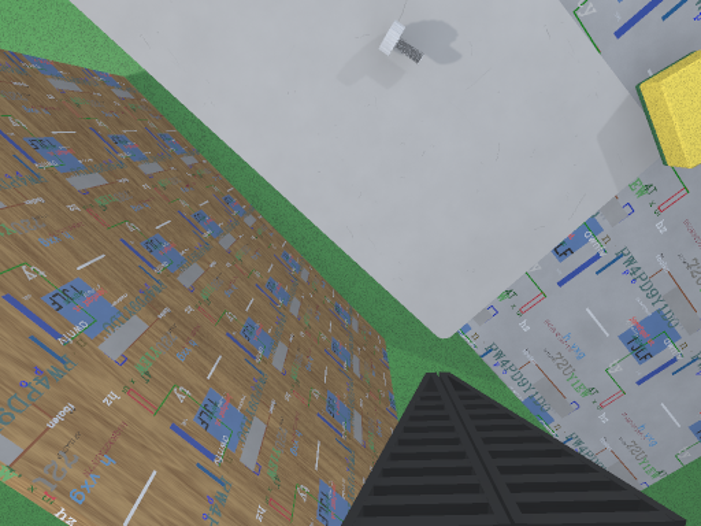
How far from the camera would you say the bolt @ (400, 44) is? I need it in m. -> The depth is 0.383 m.
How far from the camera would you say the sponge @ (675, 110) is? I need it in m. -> The depth is 0.384 m.
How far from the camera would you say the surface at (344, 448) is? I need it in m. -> The depth is 0.815 m.
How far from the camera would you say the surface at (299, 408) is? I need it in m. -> The depth is 0.784 m.
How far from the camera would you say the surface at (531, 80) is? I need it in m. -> The depth is 0.410 m.
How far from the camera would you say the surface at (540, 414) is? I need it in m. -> The depth is 0.542 m.
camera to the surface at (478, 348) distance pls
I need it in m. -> That's 0.509 m.
